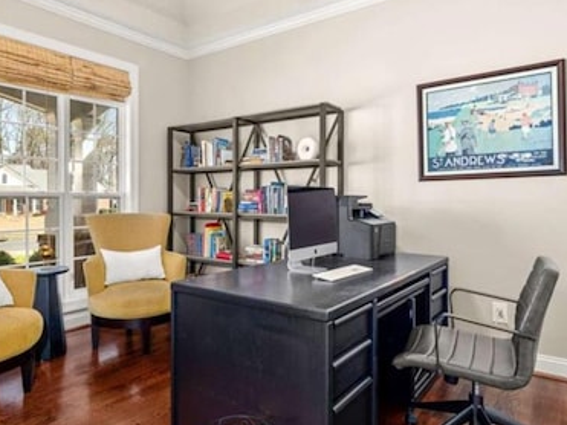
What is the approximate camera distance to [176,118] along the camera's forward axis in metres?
4.39

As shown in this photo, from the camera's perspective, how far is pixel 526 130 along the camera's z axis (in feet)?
9.28

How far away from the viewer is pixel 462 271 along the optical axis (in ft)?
10.1

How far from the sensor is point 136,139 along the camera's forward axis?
3.96m

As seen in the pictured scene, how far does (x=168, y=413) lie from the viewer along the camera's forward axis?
7.22ft

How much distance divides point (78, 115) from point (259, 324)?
2.90 metres

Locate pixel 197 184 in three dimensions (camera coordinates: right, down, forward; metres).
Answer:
(-0.91, -0.30, 4.40)

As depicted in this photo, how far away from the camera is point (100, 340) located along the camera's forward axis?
3.22 metres

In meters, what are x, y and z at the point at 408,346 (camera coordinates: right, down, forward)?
(0.56, 0.60, 2.01)

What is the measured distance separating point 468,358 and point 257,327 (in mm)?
912

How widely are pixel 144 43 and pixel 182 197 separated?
156 centimetres

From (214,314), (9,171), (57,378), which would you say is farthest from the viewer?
(9,171)

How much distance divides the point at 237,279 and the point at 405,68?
2.18m

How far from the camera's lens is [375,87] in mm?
3400

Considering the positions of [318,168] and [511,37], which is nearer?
[511,37]

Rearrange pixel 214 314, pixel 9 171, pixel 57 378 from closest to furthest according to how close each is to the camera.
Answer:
pixel 214 314, pixel 57 378, pixel 9 171

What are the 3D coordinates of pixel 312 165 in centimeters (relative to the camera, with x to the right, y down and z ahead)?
(22, -39, 355)

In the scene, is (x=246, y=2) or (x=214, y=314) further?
(x=246, y=2)

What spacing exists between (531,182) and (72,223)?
345cm

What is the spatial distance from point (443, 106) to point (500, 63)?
1.37 feet

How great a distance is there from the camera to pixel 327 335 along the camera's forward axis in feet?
4.82

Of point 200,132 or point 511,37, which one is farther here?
point 200,132

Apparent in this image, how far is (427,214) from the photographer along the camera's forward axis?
10.5 feet
